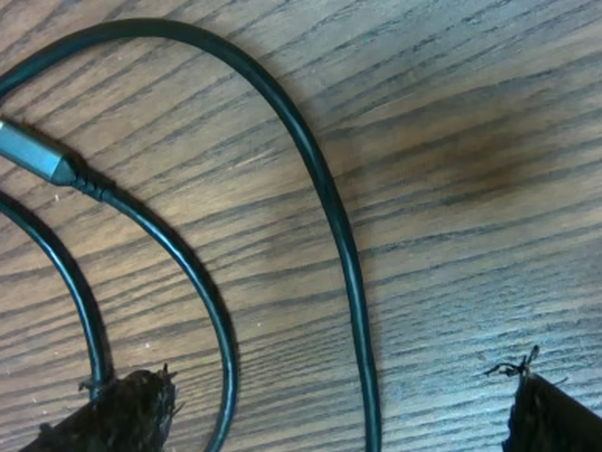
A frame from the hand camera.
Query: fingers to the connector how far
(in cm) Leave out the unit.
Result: 12.3
